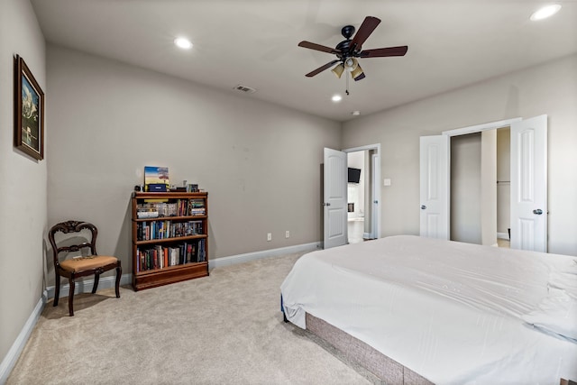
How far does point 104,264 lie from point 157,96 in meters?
2.14

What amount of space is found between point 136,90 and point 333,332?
3.45 meters

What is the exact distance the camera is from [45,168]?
2.69 metres

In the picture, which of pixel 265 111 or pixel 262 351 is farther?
pixel 265 111

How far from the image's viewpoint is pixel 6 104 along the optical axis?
5.54 ft

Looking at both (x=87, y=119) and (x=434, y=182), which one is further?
(x=434, y=182)

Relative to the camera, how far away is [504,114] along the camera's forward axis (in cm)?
350

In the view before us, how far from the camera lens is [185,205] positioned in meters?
3.45

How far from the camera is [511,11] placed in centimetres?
226

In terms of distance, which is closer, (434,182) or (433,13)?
(433,13)

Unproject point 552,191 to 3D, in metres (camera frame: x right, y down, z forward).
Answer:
(3.07, -0.01, 3.10)

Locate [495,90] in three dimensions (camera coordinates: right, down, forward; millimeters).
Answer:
(2766, -1362, 3555)

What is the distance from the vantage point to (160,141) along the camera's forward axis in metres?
3.47

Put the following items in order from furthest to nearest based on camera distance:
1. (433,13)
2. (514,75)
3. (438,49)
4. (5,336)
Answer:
1. (514,75)
2. (438,49)
3. (433,13)
4. (5,336)

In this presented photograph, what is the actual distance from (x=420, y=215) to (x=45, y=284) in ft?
16.0

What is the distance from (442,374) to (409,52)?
2996mm

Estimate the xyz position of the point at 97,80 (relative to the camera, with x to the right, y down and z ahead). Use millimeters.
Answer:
(-2178, -1277, 3037)

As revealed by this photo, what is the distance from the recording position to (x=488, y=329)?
112cm

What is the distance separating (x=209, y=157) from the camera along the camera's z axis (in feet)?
12.8

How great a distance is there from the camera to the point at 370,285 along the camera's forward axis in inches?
62.1

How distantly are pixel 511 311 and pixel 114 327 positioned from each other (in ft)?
8.73

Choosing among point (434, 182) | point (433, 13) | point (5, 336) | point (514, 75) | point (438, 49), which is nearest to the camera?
point (5, 336)

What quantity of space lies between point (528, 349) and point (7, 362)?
2.67 m
